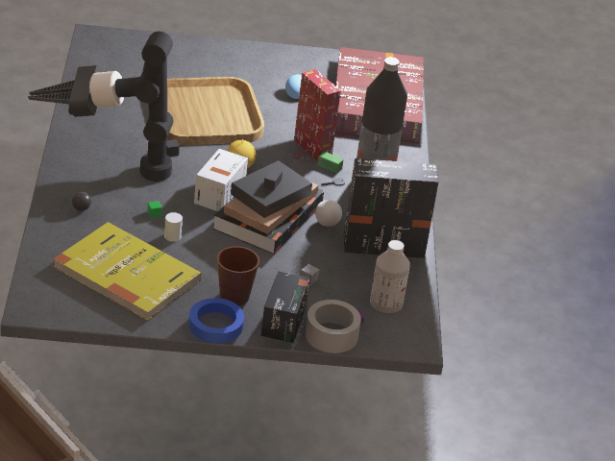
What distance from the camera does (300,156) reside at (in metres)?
3.791

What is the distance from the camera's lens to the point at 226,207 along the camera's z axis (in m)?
3.526

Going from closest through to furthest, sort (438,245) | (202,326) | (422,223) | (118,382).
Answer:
(202,326) → (422,223) → (118,382) → (438,245)

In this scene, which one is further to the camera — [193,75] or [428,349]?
[193,75]

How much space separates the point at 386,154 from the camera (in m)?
3.652

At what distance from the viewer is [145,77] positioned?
3525 millimetres

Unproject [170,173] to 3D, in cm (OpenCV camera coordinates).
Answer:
(-29.5, -12.3, 367.6)

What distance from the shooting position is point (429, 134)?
199.27 inches

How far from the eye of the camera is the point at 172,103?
3.908 metres

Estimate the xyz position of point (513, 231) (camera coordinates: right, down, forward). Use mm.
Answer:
(570, 4, 4717)

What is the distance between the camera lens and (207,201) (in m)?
3.597

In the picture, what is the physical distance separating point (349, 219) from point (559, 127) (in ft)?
6.032

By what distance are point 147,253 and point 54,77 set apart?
70.84 inches

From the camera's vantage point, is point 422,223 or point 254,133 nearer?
point 422,223

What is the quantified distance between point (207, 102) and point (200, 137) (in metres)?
0.172

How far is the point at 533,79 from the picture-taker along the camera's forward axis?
537.6cm

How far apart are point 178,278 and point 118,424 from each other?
703 mm

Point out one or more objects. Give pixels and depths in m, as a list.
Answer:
- cylinder (173, 227): 3.481 m
- box (390, 206): 3.463 m
